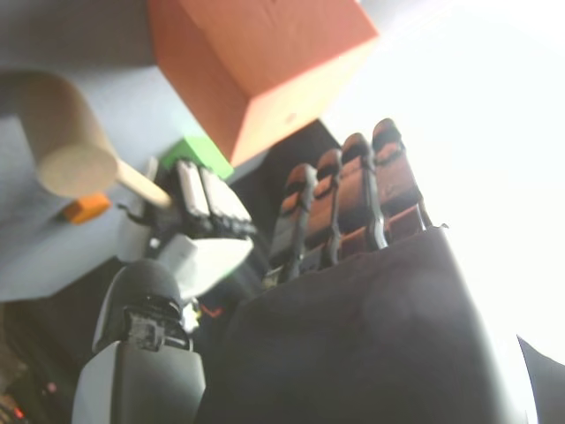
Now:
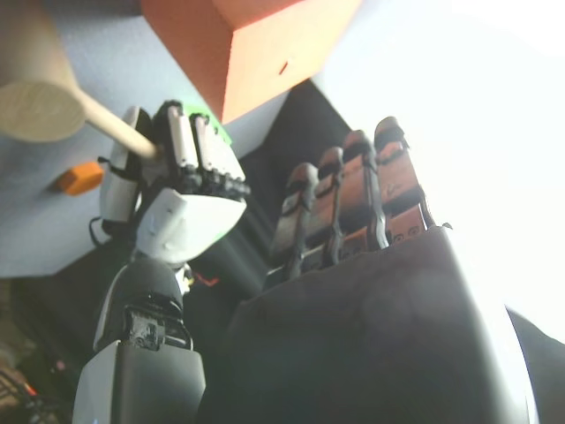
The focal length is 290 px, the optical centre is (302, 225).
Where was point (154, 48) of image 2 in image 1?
[165, 91]
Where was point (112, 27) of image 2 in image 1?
[128, 76]
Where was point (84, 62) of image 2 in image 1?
[99, 107]
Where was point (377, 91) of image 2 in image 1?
[373, 121]
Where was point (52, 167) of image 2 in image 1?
[60, 200]
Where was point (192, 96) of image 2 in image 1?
[197, 130]
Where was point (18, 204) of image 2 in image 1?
[23, 235]
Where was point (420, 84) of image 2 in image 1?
[415, 115]
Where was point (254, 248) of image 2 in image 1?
[252, 269]
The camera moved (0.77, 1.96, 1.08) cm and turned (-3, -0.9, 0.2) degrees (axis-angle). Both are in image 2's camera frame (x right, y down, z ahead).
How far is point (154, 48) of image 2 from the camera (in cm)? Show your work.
Same point in image 1: (165, 91)
Lens distortion: small
Corrected for the turn = (165, 91) rotated by (3, 0.9, -0.2) degrees = (167, 74)
Disparity in y = 74 − 48 = 26 px
Pixels from centre = 74 − 225 = -151 px
Depth = (focal length × move down − pixels from centre × move ahead) / disparity = (290 × 1.96 − (-151) × 1.08) / 26 = (568.4 − (-163.08)) / 26 = 731.48 / 26 = 28.1 cm
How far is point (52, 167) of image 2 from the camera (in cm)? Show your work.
Same point in image 1: (60, 200)
Lens distortion: small
Corrected for the turn = (60, 200) rotated by (3, 0.9, -0.2) degrees = (66, 186)
Disparity in y = 186 − 167 = 19 px
Pixels from centre = 186 − 225 = -39 px
Depth = (focal length × move down − pixels from centre × move ahead) / disparity = (290 × 1.96 − (-39) × 1.08) / 19 = (568.4 − (-42.12)) / 19 = 610.52 / 19 = 32.1 cm
